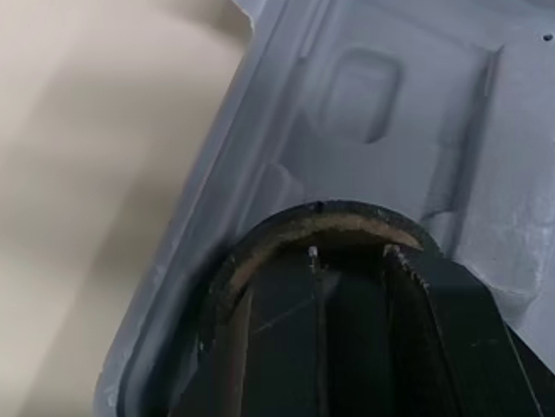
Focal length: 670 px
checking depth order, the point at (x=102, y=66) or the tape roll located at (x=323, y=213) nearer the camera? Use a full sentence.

In this photo, of the point at (x=102, y=66) and the tape roll located at (x=323, y=213), the one closer to the camera is the tape roll located at (x=323, y=213).

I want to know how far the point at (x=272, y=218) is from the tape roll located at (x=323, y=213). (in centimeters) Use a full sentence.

A straight line from the point at (x=272, y=218) to the tape roll located at (x=323, y=213) would be 0.8 cm long.

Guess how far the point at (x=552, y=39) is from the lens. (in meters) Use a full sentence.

The estimated depth of the point at (x=552, y=39) from the camera is 0.136 m.

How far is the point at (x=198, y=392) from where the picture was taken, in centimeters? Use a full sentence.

Seen from the camera, the point at (x=198, y=392) lies at a depth of 6.7 cm.

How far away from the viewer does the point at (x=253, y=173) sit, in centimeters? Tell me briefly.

The point at (x=253, y=173) sits 11.5 cm from the camera.

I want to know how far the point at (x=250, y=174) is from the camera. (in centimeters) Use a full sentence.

The distance between the lens and the point at (x=250, y=174) is 11.4 cm.

